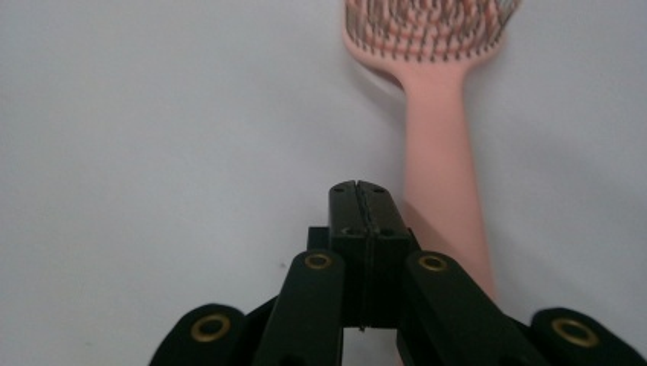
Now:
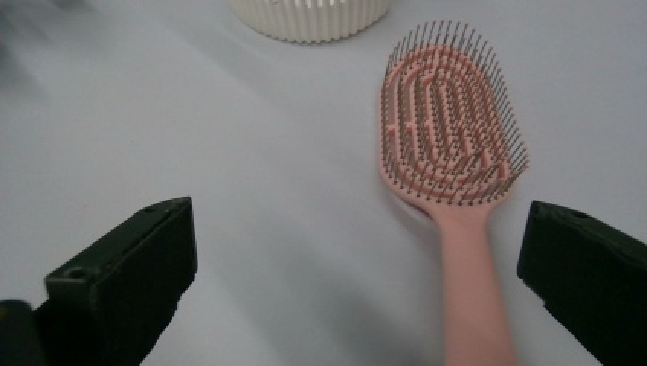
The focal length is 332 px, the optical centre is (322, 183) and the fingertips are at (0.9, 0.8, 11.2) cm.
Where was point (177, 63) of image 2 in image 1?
out of view
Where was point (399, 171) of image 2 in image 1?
[363, 32]
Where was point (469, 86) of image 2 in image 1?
out of view
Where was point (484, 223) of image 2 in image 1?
[461, 81]
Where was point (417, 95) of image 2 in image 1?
out of view
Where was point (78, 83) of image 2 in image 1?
out of view
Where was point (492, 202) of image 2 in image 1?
[473, 57]
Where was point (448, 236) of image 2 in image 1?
[415, 97]
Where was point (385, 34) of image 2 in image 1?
out of view
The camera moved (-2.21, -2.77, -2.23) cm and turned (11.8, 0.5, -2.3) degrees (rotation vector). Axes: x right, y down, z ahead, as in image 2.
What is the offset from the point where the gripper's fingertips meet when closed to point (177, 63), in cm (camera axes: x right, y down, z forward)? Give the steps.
Same point in image 1: out of view, so can't triangulate
Depth by eye ≈ 25.1 cm
Right of the camera = (x - centre x) × depth / focal length = (177 - 322) × 25.1 / 332 = -11.0 cm
Down from the camera = (y - centre y) × depth / focal length = (63 - 183) × 25.1 / 332 = -9.1 cm
From the fingertips = (right, down, depth) - fingertips = (-11.0, -9.1, 25.1) - (0.9, 0.8, 11.2) = (-11.9, -9.9, 13.9) cm
Is that point where the fingertips would close? no
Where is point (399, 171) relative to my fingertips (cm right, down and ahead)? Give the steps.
Same point in image 1: (363, 32)
Lens distortion: small
Without the rotation = (363, 32) rotated by (-11.8, -0.5, 2.3) degrees = (362, 110)
Shift in y = 110 - 171 = -61 px
Pixels from centre = 110 - 183 = -73 px
Depth = (focal length × move down - pixels from centre × move ahead) / shift = (332 × (-2.77) - (-73) × (-2.23)) / (-61) = (-919.64 - 162.79) / (-61) = -1082.43 / (-61) = 17.7 cm
Right of the camera = (x - centre x) × depth / focal length = (399 - 322) × 17.7 / 332 = 4.1 cm
Down from the camera = (y - centre y) × depth / focal length = (171 - 183) × 17.7 / 332 = -0.6 cm
From the fingertips = (right, down, depth) - fingertips = (4.1, -0.6, 17.7) - (0.9, 0.8, 11.2) = (3.2, -1.4, 6.5) cm
Is that point where the fingertips would close? no
